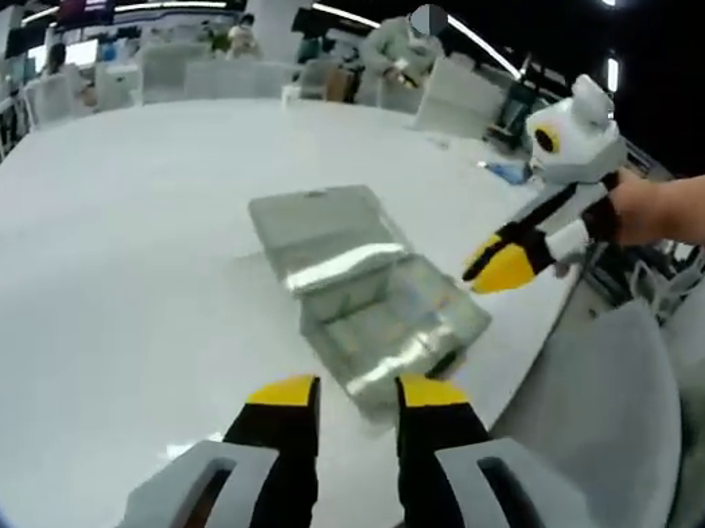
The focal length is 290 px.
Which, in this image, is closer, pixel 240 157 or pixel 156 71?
pixel 240 157

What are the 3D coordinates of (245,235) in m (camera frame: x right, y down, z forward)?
(-0.136, -0.035, 0.344)

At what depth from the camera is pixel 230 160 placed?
494 mm

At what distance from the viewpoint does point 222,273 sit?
28.9 centimetres

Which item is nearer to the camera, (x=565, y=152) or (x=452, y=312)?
(x=565, y=152)

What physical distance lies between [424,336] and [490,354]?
0.090 m

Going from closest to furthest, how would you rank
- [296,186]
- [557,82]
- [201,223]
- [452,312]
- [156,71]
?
[452,312] < [201,223] < [296,186] < [156,71] < [557,82]

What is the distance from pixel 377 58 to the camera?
1210mm

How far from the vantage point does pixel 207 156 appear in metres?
0.483

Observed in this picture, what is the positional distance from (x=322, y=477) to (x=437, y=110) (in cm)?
136.0

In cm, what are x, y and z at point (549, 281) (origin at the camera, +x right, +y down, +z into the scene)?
(38.9, 3.8, 46.8)

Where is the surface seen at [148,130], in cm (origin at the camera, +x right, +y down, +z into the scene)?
(-52.3, -33.5, 53.4)

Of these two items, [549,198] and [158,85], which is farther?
[158,85]

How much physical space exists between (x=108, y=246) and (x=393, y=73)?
1.480 m

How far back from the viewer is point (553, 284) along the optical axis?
0.465 metres

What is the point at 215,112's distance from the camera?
72.8 centimetres

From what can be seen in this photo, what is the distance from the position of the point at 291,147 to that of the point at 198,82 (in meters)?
0.651

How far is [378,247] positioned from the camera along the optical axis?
1.074 ft

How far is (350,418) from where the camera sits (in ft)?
0.695

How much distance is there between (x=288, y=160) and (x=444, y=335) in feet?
1.458

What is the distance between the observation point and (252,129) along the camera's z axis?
0.654 metres

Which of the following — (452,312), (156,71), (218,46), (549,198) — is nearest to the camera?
(549,198)

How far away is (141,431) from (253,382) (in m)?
0.109
